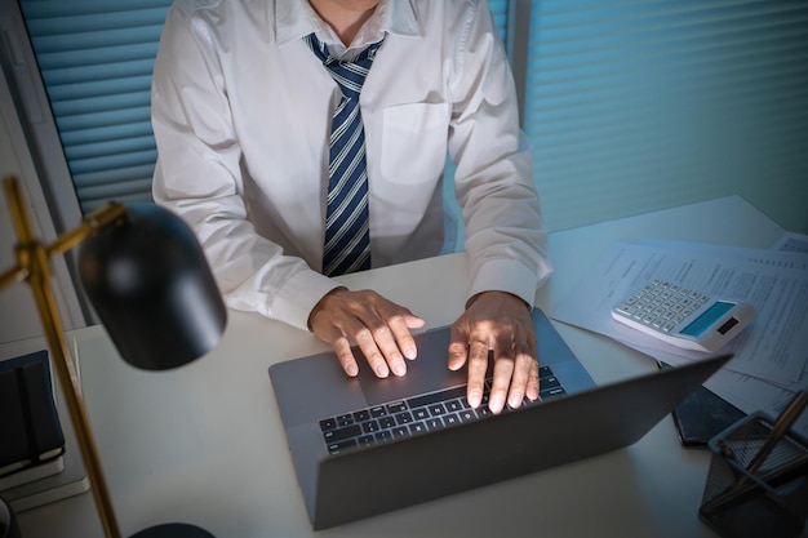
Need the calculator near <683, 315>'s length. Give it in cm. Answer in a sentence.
Measured along its longest side, the calculator near <683, 315> is about 15.2 cm.
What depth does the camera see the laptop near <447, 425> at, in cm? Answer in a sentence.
The laptop near <447, 425> appears at a camera distance of 106.4 cm.
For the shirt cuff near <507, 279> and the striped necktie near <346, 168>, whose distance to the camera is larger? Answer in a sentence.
As for the shirt cuff near <507, 279> and the striped necktie near <346, 168>, the farther away is the striped necktie.
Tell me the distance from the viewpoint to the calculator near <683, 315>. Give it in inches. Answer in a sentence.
From the viewpoint of this photo, the calculator near <683, 315> is 47.3 in away.
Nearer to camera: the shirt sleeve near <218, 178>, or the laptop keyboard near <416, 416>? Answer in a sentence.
Between the laptop keyboard near <416, 416> and the shirt sleeve near <218, 178>, the nearer to the camera turns out to be the laptop keyboard.
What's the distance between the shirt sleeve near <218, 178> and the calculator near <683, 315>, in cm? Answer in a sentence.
Between the shirt sleeve near <218, 178> and the calculator near <683, 315>, the distance is 59.5 cm.
